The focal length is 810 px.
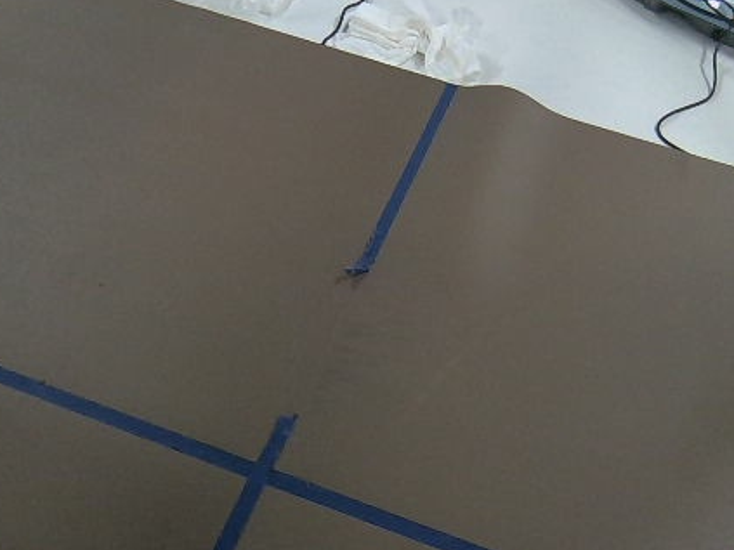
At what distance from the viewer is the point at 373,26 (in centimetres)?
92.4

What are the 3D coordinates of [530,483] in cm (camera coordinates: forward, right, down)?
(43.9, 9.0, 11.5)

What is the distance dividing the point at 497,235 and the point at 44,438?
0.324 m

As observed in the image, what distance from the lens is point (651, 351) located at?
20.25 inches

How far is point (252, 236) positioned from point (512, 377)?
19.6 cm

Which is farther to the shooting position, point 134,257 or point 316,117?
point 316,117

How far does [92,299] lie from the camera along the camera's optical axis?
49.3 cm

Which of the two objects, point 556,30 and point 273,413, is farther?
point 556,30

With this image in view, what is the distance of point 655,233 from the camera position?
1.945 ft

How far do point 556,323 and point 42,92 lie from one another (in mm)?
420

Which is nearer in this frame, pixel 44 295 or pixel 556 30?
pixel 44 295

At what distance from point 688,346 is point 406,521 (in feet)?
0.755

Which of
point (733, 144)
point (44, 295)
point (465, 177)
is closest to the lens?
point (44, 295)

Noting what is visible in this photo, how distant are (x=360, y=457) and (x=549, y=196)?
0.271 meters

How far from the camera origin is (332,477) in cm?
42.7

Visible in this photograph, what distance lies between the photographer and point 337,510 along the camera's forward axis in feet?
1.361

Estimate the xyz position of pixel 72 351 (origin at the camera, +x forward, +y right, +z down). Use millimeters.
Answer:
(465, -171, 44)

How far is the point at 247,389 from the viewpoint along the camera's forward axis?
46.1 cm

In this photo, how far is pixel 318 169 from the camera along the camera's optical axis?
0.602m

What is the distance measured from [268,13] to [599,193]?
483mm

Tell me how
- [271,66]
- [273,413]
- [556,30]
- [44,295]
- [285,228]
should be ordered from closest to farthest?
[273,413] → [44,295] → [285,228] → [271,66] → [556,30]

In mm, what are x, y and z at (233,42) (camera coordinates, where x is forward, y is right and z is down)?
(701, -114, -197)

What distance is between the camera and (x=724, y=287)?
0.562 metres
